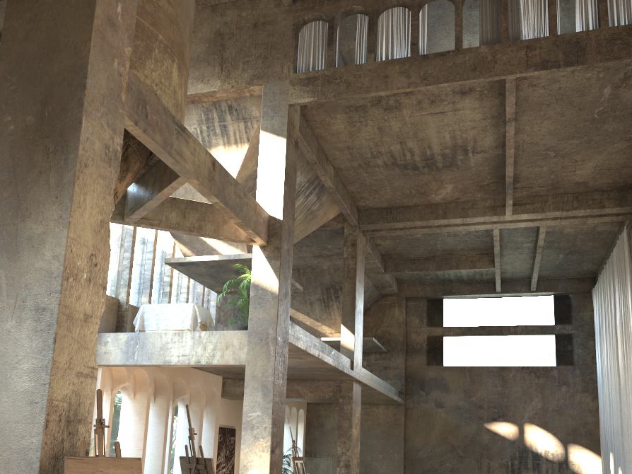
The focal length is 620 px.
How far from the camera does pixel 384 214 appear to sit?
20.1 metres

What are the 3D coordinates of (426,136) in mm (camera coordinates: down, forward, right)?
(-2422, 15853, 2721)

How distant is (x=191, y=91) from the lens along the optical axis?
1448 centimetres

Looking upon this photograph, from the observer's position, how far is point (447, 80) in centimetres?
1272

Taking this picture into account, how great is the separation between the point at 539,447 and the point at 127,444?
17.7 meters

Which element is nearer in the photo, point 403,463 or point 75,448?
point 75,448

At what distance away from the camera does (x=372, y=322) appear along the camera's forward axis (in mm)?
28438

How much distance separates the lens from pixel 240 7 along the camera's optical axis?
14.8m

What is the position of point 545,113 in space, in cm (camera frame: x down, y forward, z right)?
(-275, 1467, 519)

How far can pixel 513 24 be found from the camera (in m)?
13.1

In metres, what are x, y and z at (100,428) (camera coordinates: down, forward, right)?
(1.62, 5.12, -1.84)

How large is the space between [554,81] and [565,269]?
1392 cm

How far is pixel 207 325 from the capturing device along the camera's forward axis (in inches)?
566

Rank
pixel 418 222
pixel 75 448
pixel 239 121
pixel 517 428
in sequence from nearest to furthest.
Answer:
pixel 75 448 < pixel 239 121 < pixel 418 222 < pixel 517 428

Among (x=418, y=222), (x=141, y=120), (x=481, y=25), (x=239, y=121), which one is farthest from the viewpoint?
(x=418, y=222)

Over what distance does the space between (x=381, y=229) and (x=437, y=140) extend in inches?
206

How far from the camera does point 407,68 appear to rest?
42.8 ft

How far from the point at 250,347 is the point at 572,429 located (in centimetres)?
1837

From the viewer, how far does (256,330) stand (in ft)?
39.7

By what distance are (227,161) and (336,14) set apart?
3.99 m

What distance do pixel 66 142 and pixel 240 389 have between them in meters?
14.8

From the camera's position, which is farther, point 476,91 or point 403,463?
point 403,463

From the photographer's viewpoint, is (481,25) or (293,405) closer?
(481,25)
